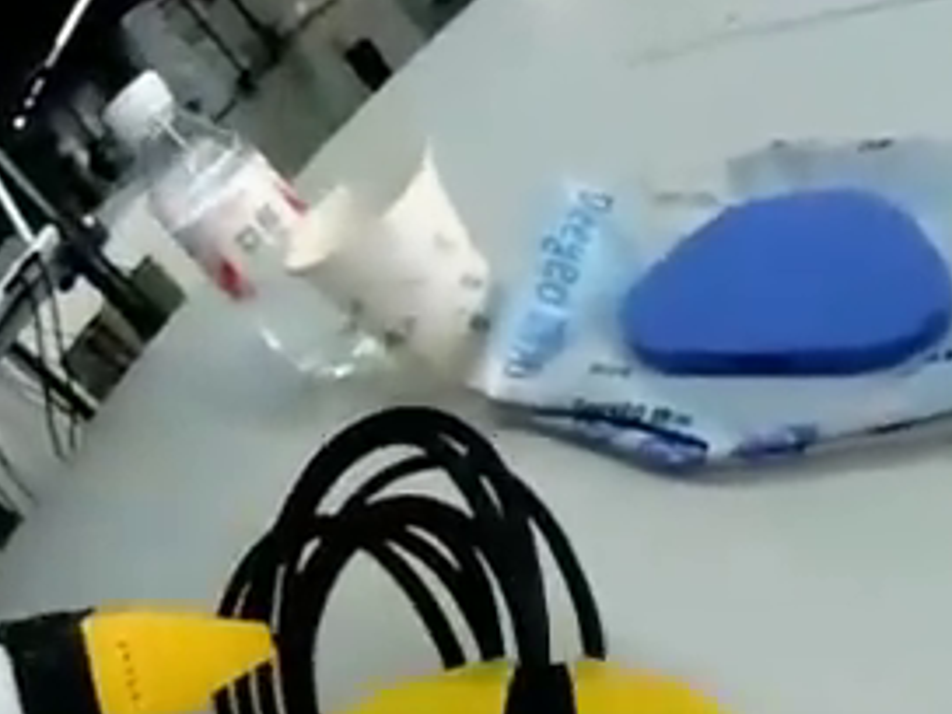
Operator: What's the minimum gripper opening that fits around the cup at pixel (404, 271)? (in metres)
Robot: 0.06 metres
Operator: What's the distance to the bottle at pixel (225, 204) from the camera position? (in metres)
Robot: 0.31 metres
